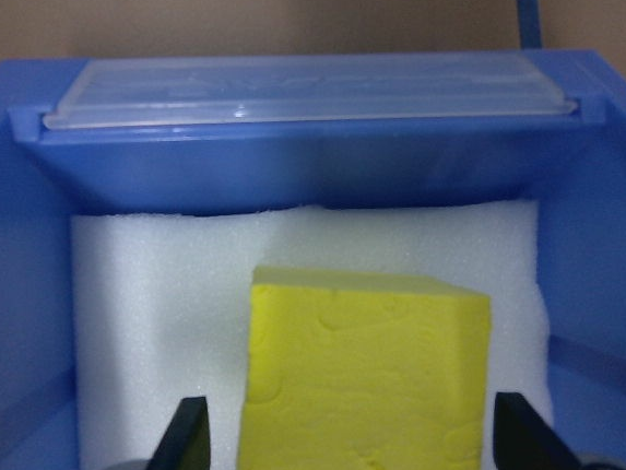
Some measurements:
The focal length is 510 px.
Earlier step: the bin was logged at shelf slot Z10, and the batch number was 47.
distance the point at (138, 220) and the point at (304, 326)
Use m.

That's roughly 0.083 meters.

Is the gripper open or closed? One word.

Open

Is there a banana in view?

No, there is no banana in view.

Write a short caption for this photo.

A yellow block rests on white padding inside a blue bin, with dark gripper tips at the bottom edge.

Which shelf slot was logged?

The logged shelf slot was Z10.

